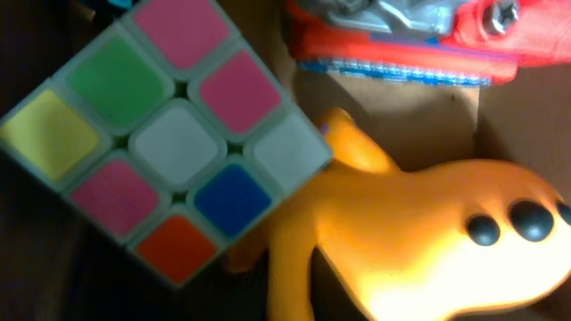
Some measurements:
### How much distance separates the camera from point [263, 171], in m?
0.078 meters from the camera.

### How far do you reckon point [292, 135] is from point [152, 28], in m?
Around 0.041 meters, point to point.

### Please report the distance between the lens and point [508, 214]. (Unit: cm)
Depth: 9.7 centimeters.

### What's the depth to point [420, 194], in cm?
That's 9.9 centimeters.

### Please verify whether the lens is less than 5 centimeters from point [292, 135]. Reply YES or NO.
NO

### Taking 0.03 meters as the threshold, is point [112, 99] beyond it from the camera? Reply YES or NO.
YES

